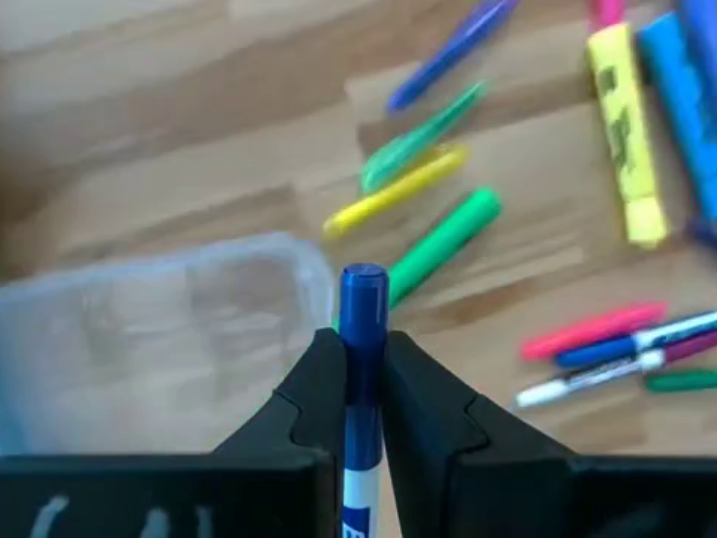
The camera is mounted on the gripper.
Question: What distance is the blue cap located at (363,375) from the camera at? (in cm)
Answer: 9.8 centimeters

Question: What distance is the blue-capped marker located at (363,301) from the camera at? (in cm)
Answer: 9.7 centimeters

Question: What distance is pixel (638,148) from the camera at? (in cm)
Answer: 27.7 centimeters

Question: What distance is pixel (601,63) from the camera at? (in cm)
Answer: 27.2 centimeters

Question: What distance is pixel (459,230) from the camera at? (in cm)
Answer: 27.0 centimeters

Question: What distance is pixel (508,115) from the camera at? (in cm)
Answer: 27.7 centimeters

